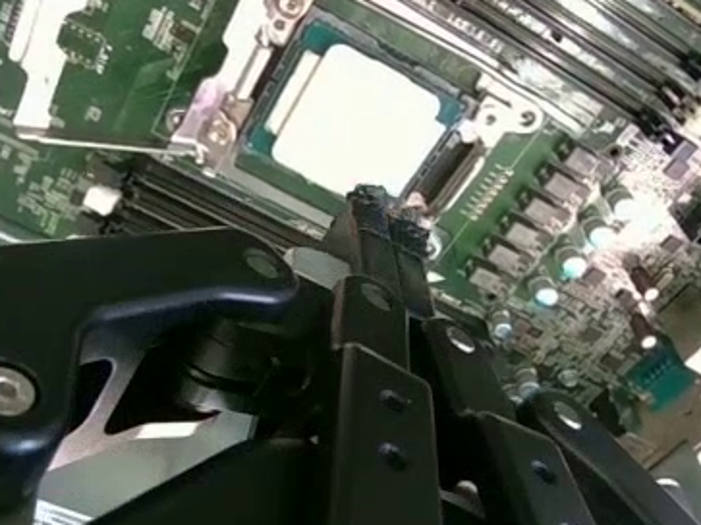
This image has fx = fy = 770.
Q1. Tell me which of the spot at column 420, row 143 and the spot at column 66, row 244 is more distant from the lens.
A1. The spot at column 420, row 143

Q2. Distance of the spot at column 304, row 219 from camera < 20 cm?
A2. No

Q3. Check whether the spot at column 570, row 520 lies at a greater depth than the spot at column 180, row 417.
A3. No

